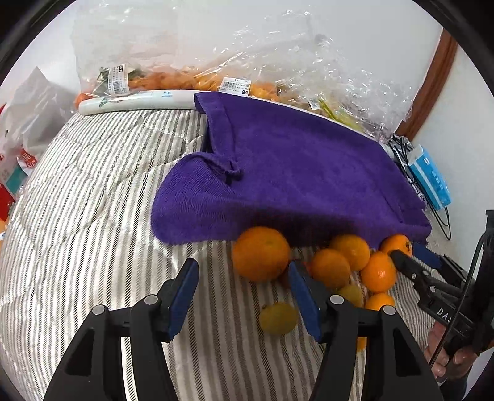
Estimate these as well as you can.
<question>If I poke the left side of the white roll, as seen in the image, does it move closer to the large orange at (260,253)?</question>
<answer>Yes.</answer>
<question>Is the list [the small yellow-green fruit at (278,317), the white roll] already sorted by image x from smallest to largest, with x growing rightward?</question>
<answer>No.</answer>
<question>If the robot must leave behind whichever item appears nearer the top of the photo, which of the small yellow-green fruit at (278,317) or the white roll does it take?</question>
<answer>The small yellow-green fruit.</answer>
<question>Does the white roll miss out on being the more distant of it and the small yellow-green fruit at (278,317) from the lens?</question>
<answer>No.</answer>
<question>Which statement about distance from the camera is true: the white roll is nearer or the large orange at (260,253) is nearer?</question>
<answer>The large orange is nearer.</answer>
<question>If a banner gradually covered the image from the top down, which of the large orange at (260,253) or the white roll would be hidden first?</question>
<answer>The white roll.</answer>
